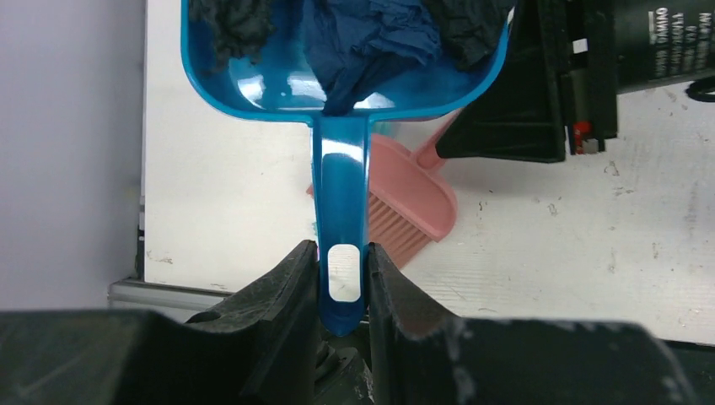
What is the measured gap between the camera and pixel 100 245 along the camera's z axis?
0.411 m

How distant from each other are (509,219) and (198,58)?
29.7cm

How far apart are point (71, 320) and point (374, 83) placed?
114mm

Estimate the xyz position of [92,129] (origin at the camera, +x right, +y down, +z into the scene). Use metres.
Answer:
(-0.286, -0.084, 0.393)

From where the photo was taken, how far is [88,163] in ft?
1.277

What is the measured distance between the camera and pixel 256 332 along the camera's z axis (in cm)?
6.1

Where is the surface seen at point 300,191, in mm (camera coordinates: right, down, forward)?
(-57, -17, 378)

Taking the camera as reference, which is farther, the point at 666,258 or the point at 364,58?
the point at 666,258

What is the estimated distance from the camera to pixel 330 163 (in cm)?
12.1

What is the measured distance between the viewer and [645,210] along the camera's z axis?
0.315 meters

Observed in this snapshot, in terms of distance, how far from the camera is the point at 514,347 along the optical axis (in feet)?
0.102

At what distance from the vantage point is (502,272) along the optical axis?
1.121 feet

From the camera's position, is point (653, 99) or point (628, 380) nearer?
point (628, 380)

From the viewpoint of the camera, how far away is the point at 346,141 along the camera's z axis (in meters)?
0.120

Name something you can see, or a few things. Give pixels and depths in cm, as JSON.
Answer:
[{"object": "blue wad", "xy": [370, 38], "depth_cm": 11.6}, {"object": "blue dustpan", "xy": [341, 186], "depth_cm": 12.3}]

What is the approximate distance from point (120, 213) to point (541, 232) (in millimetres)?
464

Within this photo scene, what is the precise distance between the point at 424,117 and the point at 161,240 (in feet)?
1.268

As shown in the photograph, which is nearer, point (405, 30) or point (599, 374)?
point (599, 374)
